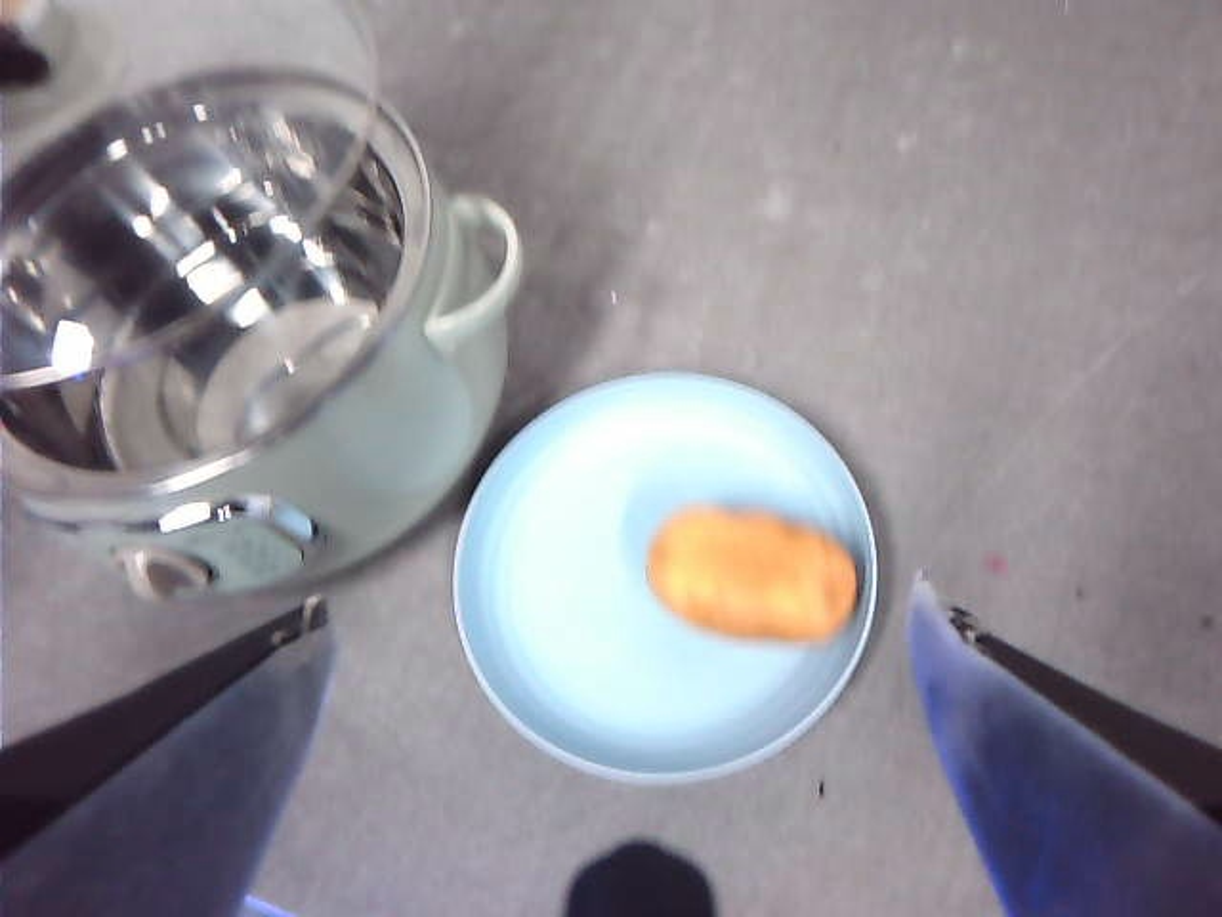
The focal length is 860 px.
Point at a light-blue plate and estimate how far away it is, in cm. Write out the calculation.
Position in the image: (621, 688)
Opposite edges: (455, 577), (875, 577)
Size in pixels = 875 - 455 = 420 px
Actual size ~ 19.8 cm
Distance = focal length * actual size / size in pixels = 860 * 19.8 / 420 = 40.5 cm
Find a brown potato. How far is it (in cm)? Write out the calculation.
Position in the image: (745, 574)
Opposite edges: (647, 563), (856, 585)
Size in pixels = sqrt((856 - 647)**2 + (585 - 563)**2) = 210 px
Actual size ~ 9.0 cm
Distance = focal length * actual size / size in pixels = 860 * 9.0 / 210 = 36.9 cm
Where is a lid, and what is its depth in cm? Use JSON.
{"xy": [193, 134], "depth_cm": 43.5}
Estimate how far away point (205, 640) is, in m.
0.447
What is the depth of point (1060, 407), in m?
0.433
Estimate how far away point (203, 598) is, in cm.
45.7
